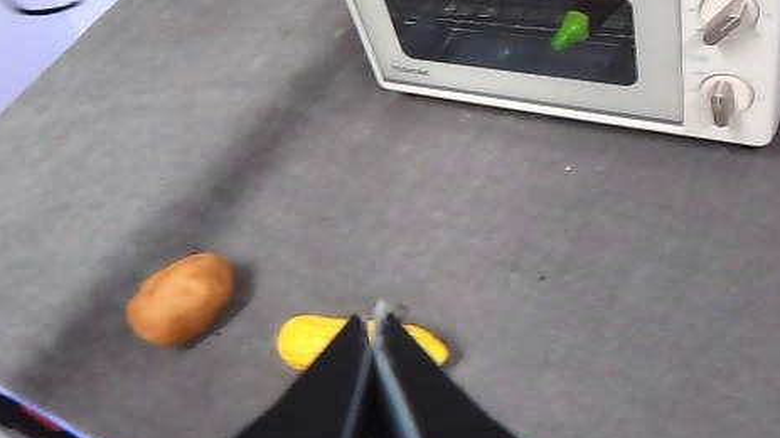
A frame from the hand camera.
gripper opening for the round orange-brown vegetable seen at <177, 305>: 63 mm
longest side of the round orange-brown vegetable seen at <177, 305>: 93 mm
